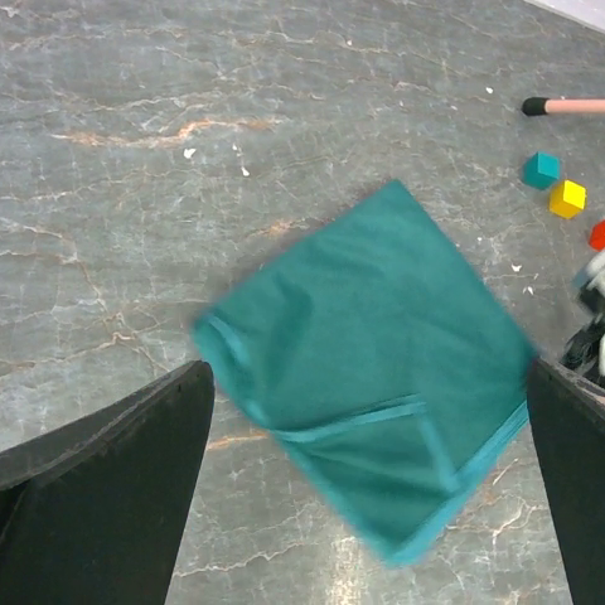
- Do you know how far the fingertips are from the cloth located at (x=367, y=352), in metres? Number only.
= 0.300
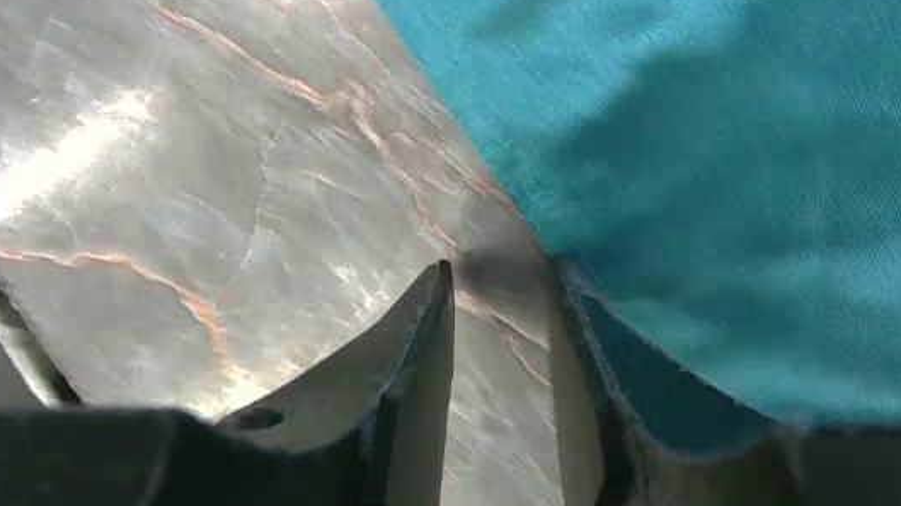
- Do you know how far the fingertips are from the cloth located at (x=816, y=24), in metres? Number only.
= 0.075
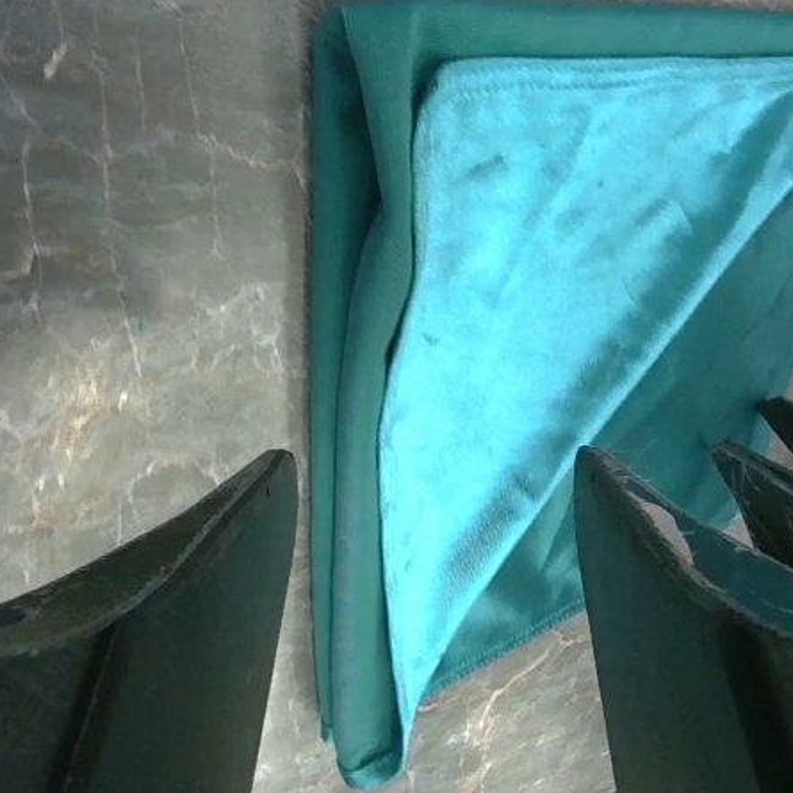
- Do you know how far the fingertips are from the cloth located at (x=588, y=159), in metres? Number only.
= 0.114
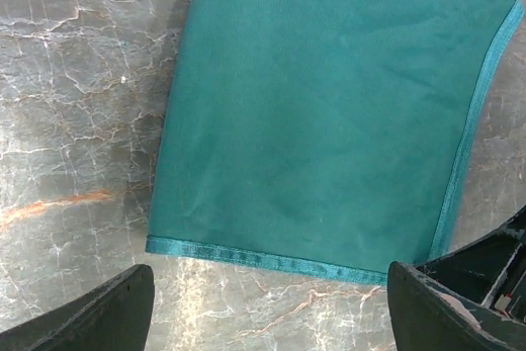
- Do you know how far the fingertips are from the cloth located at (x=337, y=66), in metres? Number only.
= 0.191
